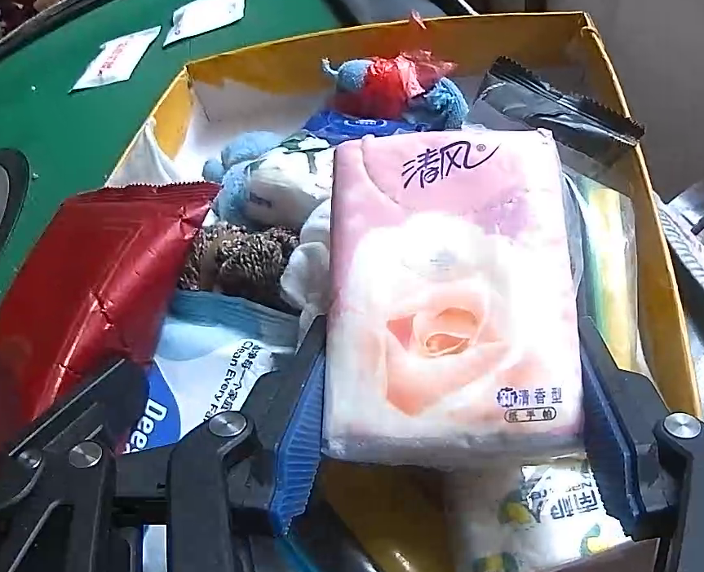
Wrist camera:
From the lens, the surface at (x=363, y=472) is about 13.9 centimeters away.
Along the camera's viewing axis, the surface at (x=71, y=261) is 14.7 centimeters out.
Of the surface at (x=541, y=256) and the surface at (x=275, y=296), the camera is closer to the surface at (x=541, y=256).
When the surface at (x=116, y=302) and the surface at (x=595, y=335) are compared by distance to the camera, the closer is the surface at (x=595, y=335).
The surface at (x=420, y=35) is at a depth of 21.9 centimeters.
